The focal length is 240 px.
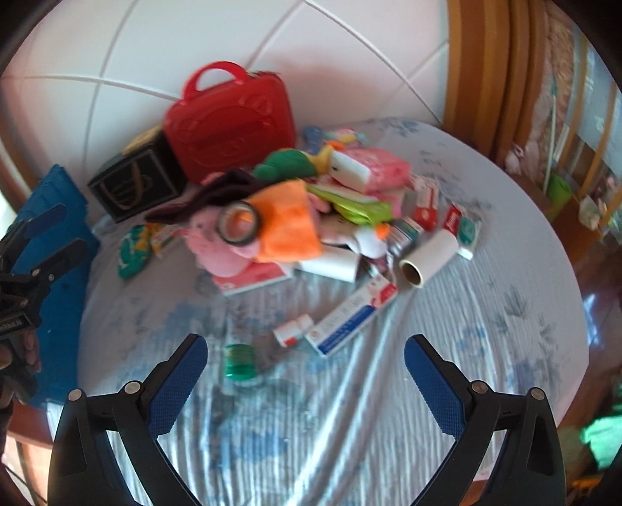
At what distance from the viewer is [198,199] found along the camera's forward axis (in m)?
0.310

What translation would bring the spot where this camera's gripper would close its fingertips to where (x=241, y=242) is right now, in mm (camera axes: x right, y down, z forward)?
(-80, -65, 151)

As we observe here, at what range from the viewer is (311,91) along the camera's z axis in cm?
56.9

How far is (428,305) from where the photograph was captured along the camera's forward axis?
0.315m

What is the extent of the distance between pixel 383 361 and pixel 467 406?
0.245 meters

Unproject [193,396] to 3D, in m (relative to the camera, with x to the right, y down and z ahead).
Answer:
(-0.168, 0.194, 0.289)

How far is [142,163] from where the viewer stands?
46.0 cm

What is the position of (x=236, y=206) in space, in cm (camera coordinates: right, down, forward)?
(-8.8, -7.4, 28.3)

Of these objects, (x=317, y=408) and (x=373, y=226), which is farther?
(x=373, y=226)

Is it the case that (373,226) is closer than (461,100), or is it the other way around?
(373,226)

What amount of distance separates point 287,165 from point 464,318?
14.70 inches

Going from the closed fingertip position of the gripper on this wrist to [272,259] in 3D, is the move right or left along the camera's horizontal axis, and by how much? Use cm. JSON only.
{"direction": "left", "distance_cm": 4.6}

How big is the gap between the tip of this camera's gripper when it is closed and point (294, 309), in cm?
22.1

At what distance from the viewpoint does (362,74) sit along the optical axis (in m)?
0.539

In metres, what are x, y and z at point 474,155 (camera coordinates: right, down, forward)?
(0.482, -0.317, 0.507)

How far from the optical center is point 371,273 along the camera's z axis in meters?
0.348

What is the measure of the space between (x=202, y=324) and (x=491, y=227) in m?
0.564

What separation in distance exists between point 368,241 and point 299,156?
0.636 feet

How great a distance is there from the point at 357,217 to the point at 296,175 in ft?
0.480

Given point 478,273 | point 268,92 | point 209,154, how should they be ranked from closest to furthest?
1. point 478,273
2. point 268,92
3. point 209,154

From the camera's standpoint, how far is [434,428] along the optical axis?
21.9cm

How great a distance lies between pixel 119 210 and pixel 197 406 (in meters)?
0.611

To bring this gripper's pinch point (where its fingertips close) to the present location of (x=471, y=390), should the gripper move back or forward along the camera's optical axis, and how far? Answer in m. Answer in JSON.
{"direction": "back", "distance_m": 0.067}

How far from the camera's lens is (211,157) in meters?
0.497

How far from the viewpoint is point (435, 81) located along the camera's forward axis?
561mm

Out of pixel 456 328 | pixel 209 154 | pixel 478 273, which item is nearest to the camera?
pixel 456 328

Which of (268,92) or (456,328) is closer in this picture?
(456,328)
